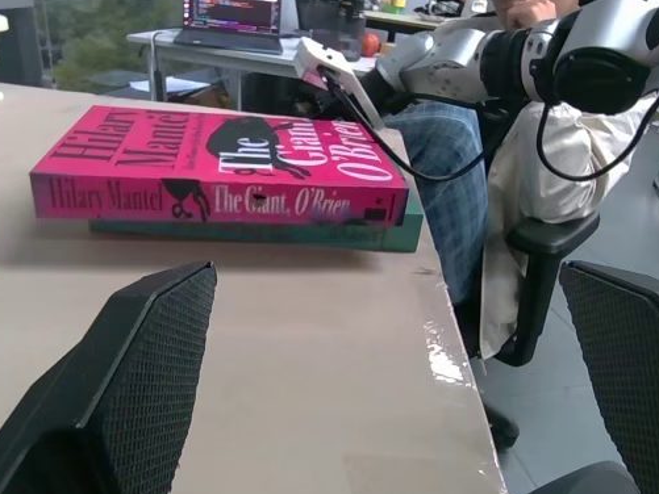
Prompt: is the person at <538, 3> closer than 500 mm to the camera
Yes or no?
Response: No.

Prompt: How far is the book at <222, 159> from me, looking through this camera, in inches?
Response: 14.9 in.

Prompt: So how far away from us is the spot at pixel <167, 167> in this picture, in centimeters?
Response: 35.3 cm.

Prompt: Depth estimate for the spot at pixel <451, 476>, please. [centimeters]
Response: 22.2 cm.

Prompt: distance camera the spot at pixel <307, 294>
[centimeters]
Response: 33.1 cm.

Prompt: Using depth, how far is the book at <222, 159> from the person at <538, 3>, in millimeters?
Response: 719 mm.

